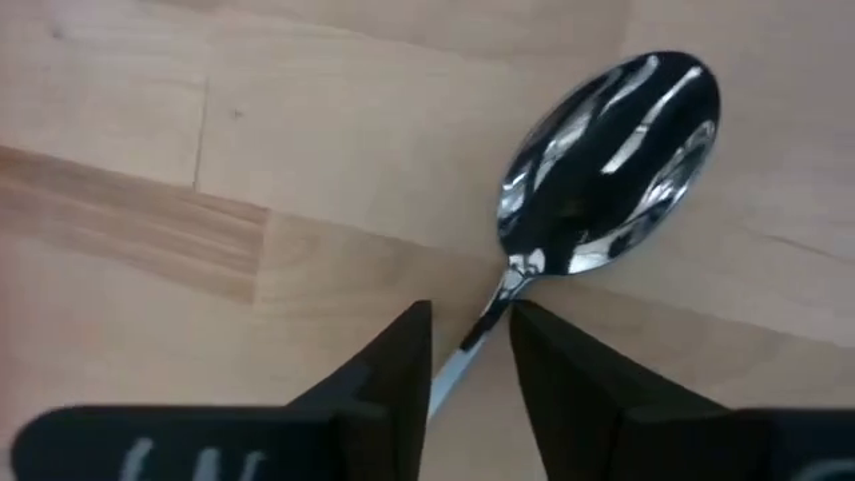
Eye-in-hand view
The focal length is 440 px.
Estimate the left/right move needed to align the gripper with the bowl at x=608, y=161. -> right by 29 mm
